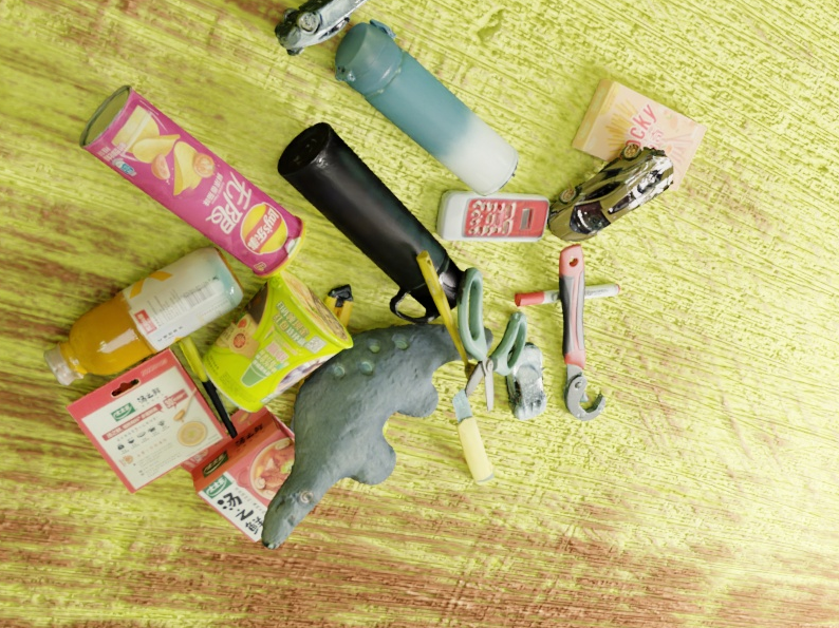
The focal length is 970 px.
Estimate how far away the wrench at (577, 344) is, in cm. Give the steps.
Edge pixels: (562, 250), (588, 419)
True size across the view ≈ 21.2 cm
Size in the image = √((588 − 562)² + (419 − 250)²) = 171 px
Distance from the camera = focal length × true size ÷ size in the image = 970 × 21.2 ÷ 171 = 120.3 cm
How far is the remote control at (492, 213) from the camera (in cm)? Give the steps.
Edge pixels: (437, 214), (546, 221)
True size across the view ≈ 12.3 cm
Size in the image = √((546 − 437)² + (221 − 214)²) = 109 px
Distance from the camera = focal length × true size ÷ size in the image = 970 × 12.3 ÷ 109 = 109.5 cm
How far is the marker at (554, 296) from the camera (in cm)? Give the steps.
Edge pixels: (514, 300), (619, 289)
True size across the view ≈ 12.8 cm
Size in the image = √((619 − 514)² + (300 − 289)²) = 106 px
Distance from the camera = focal length × true size ÷ size in the image = 970 × 12.8 ÷ 106 = 117.1 cm
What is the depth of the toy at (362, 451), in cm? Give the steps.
Edge pixels: (420, 324), (267, 547)
True size across the view ≈ 29.2 cm
Size in the image = √((420 − 267)² + (547 − 324)²) = 270 px
Distance from the camera = focal length × true size ÷ size in the image = 970 × 29.2 ÷ 270 = 104.9 cm
